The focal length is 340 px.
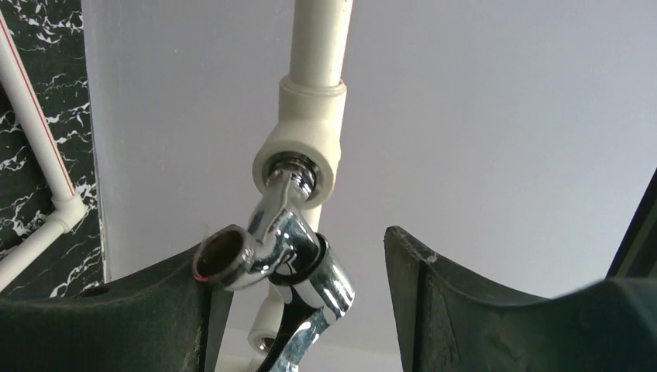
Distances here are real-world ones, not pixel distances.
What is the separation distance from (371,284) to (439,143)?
12.03 inches

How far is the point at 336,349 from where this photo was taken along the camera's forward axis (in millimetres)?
740

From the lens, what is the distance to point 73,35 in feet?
1.573

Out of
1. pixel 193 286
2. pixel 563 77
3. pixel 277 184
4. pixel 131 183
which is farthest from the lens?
pixel 131 183

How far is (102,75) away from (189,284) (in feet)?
1.935

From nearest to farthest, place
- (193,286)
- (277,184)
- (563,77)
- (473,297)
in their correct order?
(473,297)
(193,286)
(277,184)
(563,77)

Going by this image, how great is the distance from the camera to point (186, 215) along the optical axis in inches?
24.99

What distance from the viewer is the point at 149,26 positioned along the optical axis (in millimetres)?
517

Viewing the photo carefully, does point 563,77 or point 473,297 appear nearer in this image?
point 473,297

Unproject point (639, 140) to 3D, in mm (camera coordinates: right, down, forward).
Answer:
(515, -81, 551)

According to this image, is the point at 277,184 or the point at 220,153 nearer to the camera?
the point at 277,184

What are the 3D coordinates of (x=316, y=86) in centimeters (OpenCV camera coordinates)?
(-0.6, -4.8, 15.7)

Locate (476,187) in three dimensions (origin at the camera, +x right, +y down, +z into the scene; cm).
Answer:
(26.3, -0.3, 59.7)

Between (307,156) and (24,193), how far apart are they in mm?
491

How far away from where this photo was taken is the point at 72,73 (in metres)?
0.488

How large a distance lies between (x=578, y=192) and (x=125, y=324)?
71.2 centimetres

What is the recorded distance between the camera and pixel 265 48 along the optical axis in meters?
0.532

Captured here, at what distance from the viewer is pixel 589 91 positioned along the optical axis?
53.0 centimetres

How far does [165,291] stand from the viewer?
78mm

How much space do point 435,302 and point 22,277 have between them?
59.1 cm

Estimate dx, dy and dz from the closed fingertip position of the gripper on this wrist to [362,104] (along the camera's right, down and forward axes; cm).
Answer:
(6.3, -15.9, 41.0)

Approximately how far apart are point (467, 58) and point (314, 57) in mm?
461

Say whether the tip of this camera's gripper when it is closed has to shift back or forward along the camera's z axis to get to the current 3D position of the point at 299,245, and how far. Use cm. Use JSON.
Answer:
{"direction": "back", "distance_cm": 2.6}

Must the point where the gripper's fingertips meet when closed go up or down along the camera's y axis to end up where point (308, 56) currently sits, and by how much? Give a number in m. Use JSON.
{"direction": "up", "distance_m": 0.077}

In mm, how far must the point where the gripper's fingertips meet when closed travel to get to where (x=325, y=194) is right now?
17

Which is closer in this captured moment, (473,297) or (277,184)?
(473,297)

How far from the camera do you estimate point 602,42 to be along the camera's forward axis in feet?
1.661
